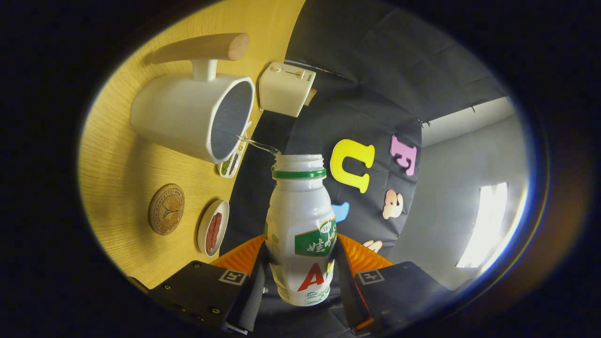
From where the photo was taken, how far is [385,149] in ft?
3.017

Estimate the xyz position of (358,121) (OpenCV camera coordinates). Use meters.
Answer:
(0.343, -0.388, 0.880)

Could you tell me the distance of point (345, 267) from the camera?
0.082 metres

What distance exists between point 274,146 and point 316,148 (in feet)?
0.719

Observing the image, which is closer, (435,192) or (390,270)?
(390,270)

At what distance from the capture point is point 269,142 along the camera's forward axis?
0.745 m

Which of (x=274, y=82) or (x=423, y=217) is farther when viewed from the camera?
(x=423, y=217)

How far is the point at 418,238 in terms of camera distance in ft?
4.361

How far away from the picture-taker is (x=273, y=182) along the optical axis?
0.735m

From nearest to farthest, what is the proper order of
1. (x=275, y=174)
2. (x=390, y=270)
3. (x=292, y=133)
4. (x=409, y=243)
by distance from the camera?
(x=390, y=270)
(x=275, y=174)
(x=292, y=133)
(x=409, y=243)

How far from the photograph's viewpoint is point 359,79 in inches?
33.80

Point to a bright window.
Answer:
(483, 225)

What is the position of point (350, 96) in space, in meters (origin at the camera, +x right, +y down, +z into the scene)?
(0.317, -0.615, 0.887)

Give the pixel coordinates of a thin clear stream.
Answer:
(257,144)

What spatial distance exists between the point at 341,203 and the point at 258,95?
0.715 m

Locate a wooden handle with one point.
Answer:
(201, 47)

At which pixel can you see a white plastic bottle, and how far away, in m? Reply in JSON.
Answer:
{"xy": [300, 225], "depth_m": 0.095}

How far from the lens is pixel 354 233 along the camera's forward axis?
2.717ft

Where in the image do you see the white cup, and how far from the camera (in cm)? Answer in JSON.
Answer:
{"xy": [193, 117], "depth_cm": 6.0}

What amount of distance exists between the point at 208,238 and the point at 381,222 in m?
0.969

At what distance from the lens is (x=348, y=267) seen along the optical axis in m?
0.080

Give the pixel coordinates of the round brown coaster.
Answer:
(166,208)

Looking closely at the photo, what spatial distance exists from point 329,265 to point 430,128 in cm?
174.1
